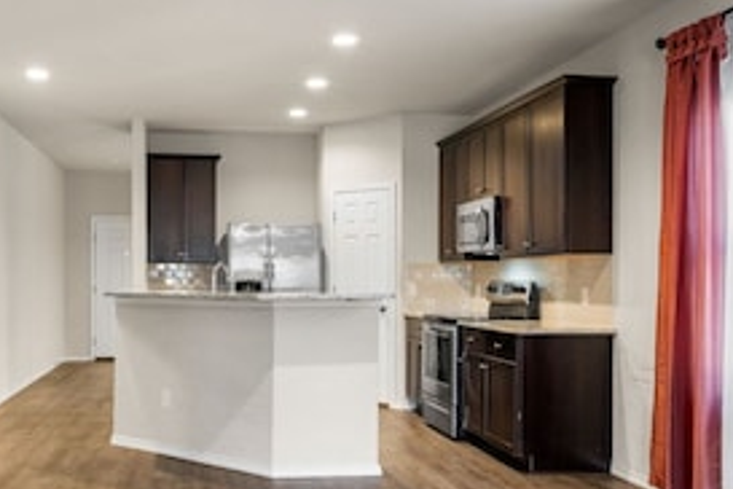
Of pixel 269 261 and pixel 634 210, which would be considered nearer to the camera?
pixel 634 210

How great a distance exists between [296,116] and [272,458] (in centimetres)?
371

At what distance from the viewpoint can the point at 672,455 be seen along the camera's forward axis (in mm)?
4192

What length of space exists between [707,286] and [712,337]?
0.81ft

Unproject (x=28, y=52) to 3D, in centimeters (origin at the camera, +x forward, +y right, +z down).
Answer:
(504, -229, -129)

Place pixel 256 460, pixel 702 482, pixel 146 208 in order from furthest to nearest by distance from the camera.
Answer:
pixel 146 208 → pixel 256 460 → pixel 702 482

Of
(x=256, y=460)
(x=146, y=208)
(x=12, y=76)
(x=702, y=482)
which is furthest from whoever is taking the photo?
(x=146, y=208)

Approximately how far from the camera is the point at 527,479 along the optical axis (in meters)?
4.84

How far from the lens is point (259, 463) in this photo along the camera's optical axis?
473cm

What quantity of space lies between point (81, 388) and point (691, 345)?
614 centimetres

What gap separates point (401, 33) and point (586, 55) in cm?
137

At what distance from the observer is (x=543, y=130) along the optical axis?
17.6ft

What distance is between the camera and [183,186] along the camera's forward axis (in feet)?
25.2

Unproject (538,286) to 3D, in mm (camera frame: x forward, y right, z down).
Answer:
(6042, 1242, 321)

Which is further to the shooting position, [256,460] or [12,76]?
[12,76]

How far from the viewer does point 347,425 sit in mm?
4843

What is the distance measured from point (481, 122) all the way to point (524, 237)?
1.22 meters

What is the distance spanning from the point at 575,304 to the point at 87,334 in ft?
24.2

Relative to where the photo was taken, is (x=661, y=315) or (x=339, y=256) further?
(x=339, y=256)

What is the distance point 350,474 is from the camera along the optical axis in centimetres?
479

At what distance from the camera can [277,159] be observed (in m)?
8.20

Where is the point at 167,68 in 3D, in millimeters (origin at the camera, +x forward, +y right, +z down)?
(5520, -1456, -1263)

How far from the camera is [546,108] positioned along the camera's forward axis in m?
5.36
